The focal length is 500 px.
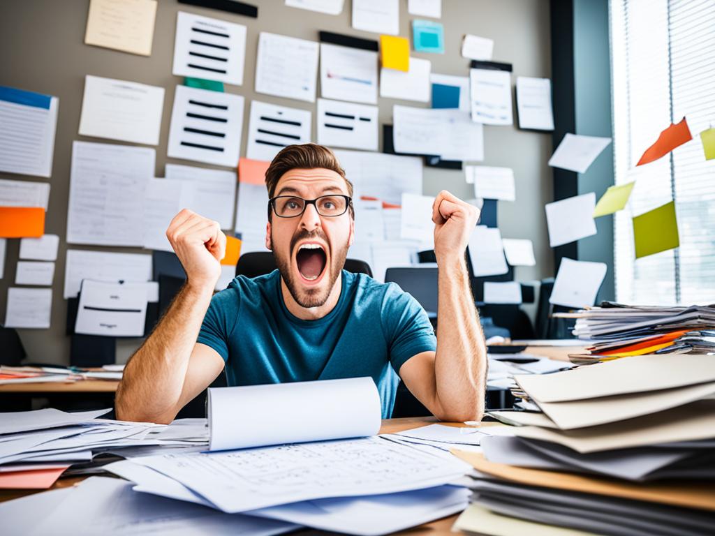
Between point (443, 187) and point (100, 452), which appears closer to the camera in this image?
point (100, 452)

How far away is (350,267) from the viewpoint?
4.74 ft

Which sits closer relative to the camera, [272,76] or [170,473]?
[170,473]

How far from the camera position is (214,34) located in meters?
2.11

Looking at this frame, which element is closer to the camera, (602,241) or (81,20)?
(81,20)

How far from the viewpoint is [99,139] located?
6.44 ft

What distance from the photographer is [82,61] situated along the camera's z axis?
1.95 metres

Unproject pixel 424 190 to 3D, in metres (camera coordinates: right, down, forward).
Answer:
(0.33, -0.38, 2.46)

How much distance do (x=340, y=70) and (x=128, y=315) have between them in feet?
4.66

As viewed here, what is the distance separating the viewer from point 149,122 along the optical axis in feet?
6.63

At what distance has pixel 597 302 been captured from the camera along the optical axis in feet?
7.80

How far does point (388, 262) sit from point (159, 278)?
1.00 metres

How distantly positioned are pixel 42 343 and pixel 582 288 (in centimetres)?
230

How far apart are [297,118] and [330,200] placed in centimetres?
120

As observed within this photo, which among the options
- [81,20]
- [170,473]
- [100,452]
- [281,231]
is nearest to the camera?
[170,473]

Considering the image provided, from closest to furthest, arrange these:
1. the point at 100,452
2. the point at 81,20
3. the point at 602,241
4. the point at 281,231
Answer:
the point at 100,452 < the point at 281,231 < the point at 81,20 < the point at 602,241

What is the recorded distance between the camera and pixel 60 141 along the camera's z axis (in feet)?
6.27

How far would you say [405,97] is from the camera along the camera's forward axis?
2.43 m

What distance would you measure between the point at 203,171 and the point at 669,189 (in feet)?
6.52

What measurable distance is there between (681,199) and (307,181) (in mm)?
1726

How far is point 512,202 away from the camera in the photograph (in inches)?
102

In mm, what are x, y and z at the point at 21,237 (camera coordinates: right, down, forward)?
(-1231, -111, 1832)

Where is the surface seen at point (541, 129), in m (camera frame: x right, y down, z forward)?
(0.97, -0.73, 2.64)
